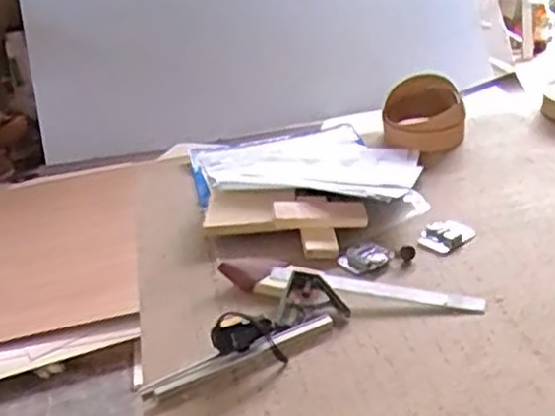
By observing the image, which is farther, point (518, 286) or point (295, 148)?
point (295, 148)

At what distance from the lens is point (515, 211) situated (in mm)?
1233

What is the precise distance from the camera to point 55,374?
2286 millimetres

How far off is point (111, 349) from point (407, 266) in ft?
4.778

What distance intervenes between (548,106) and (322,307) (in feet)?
2.782

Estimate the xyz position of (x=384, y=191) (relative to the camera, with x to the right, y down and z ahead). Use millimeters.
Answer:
(186, -29, 1272)

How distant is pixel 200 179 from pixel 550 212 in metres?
0.691

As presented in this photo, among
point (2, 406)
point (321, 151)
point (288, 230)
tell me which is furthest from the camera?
point (2, 406)

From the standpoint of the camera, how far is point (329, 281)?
1.060 metres

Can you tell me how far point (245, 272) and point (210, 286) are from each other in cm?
6.0

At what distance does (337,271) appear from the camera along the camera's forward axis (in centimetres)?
110.0

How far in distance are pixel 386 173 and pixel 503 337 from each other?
498mm

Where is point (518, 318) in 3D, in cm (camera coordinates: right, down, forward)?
(32.3, 14.8, 96.9)

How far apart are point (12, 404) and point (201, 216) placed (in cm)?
126.6

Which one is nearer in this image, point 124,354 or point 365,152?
point 365,152

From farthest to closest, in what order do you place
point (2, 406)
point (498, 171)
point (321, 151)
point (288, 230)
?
point (2, 406) > point (321, 151) > point (498, 171) > point (288, 230)

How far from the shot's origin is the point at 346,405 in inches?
33.70

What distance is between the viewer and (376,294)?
1.044m

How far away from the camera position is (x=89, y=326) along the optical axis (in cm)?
237.4

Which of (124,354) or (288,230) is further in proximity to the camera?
(124,354)

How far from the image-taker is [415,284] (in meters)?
1.068

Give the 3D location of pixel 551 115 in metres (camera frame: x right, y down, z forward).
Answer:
(0.592, -0.200, 1.558)

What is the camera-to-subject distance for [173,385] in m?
0.910
